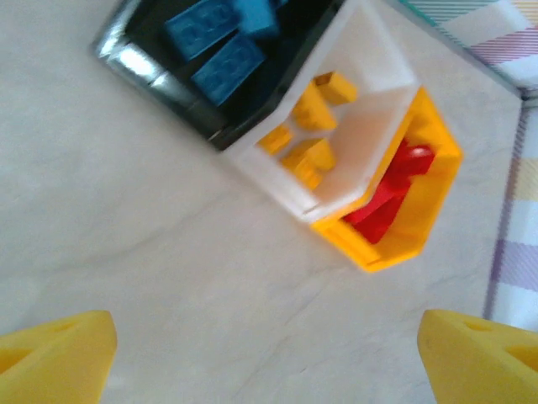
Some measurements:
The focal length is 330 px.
narrower than 80 mm, the blue lego seen at [219, 77]? Return a boolean. true
Seen from the camera, which is farther off, the blue lego seen at [219, 77] or the yellow-orange bin? Answer in a sentence. It's the yellow-orange bin.
